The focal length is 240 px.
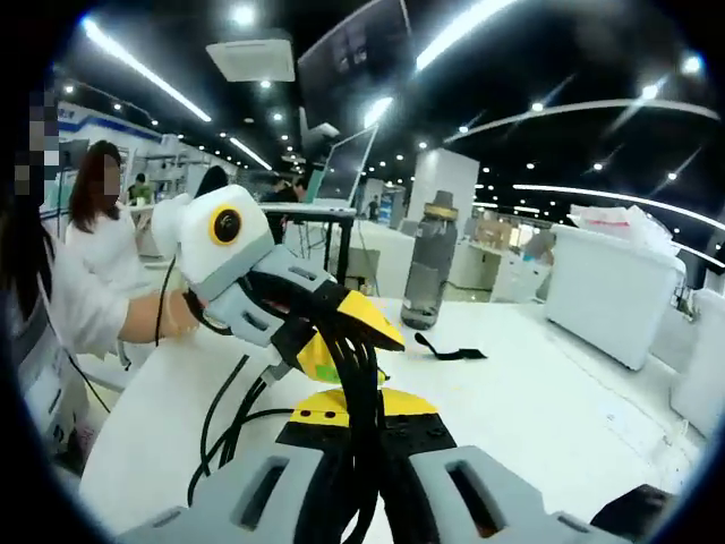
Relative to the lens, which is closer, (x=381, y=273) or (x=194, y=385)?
(x=194, y=385)

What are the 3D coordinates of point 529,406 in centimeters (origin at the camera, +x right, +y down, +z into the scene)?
(20.4, 17.5, 22.9)

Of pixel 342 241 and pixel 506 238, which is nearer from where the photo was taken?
pixel 342 241

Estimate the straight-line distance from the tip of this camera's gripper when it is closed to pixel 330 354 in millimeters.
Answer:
37

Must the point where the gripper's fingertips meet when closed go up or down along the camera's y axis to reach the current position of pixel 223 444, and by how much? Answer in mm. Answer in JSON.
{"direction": "down", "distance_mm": 86}

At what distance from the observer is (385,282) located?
2215mm

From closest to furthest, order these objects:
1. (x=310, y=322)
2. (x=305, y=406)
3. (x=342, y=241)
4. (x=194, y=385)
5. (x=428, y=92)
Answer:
(x=305, y=406)
(x=310, y=322)
(x=194, y=385)
(x=342, y=241)
(x=428, y=92)

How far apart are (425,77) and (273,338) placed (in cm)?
363.9

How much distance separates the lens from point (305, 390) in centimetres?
22.7

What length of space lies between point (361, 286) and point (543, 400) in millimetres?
1974

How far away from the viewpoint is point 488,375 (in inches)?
11.78

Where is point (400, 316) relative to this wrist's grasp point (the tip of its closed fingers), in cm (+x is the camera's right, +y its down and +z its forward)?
(3.9, 2.8, 32.1)

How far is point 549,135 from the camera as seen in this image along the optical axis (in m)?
2.655

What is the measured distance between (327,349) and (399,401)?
0.055 m

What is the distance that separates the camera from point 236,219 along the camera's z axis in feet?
0.471

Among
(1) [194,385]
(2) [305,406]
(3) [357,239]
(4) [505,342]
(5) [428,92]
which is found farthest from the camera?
(5) [428,92]

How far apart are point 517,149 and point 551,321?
460.3 cm

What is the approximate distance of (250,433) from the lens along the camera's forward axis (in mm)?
152

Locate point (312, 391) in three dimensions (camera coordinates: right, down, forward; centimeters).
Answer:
(-6.6, 12.7, 22.8)

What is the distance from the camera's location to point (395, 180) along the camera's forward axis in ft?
17.523

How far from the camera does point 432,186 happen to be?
15.583 ft

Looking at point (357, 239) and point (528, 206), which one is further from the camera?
point (528, 206)

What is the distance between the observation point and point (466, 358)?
342 millimetres

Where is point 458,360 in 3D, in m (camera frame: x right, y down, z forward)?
(0.129, 0.136, 0.335)

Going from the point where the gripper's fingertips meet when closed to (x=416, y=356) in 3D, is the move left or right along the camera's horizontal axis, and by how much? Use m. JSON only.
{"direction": "right", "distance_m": 0.051}

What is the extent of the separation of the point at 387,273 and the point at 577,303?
1.778m

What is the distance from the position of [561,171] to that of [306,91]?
17.414 ft
